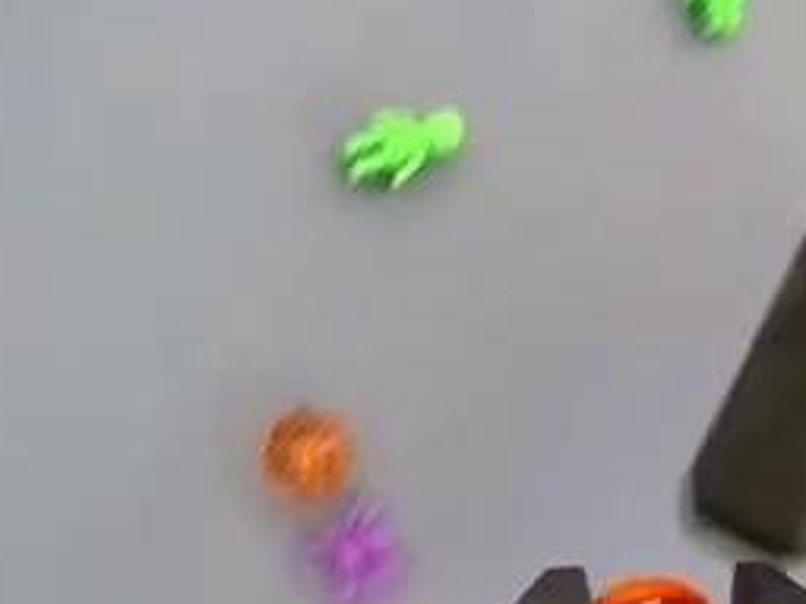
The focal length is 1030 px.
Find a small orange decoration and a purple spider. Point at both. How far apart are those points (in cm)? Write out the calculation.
Small orange decoration: pixel (311, 447), depth ~ 27.1 cm
Purple spider: pixel (358, 554), depth ~ 27.7 cm
Gap in the image plane ~ 3.1 cm
Depth gap = 27.7 - 27.1 = 0.6 cm
Straight-line distance = sqrt(gap in the image plane**2 + depth gap**2) = sqrt(3.1**2 + 0.6**2) = 3.2 cm
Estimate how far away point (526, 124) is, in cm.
31.9
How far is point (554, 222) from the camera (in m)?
0.319
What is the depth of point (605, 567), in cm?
31.2
